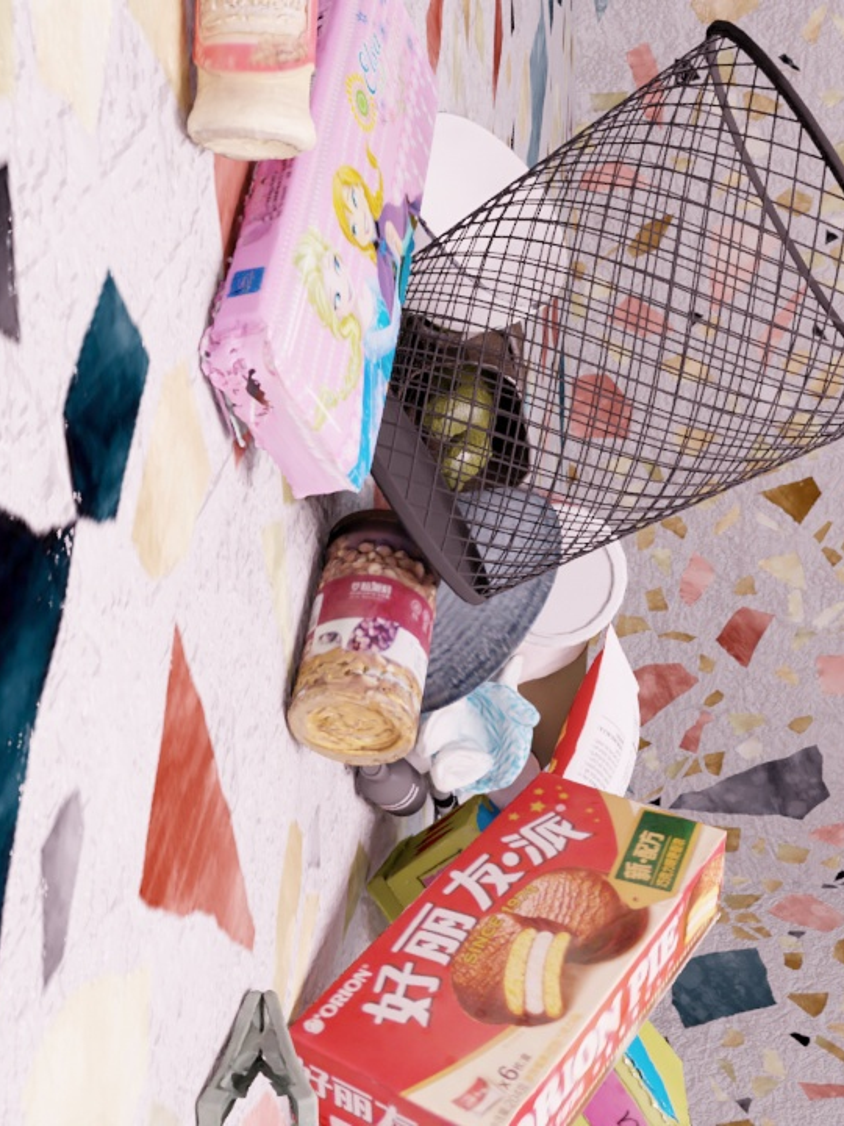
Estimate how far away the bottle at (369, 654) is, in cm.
64.3
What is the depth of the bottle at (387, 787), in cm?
78.6
